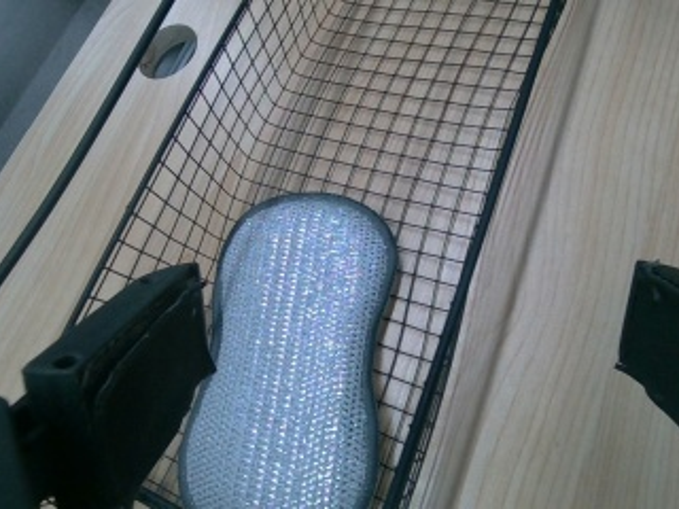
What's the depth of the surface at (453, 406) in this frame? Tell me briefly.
Somewhere near 212 mm.

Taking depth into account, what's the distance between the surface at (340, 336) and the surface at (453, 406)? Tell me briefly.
About 62 mm.

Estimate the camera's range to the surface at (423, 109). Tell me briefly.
Roughly 267 mm from the viewpoint.

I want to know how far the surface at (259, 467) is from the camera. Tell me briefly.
It's 205 mm away.

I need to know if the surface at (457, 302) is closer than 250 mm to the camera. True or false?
True

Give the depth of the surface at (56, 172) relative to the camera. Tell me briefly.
The depth is 331 mm.

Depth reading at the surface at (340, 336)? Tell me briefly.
Roughly 217 mm.

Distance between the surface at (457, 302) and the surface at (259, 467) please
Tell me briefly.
Close to 124 mm.

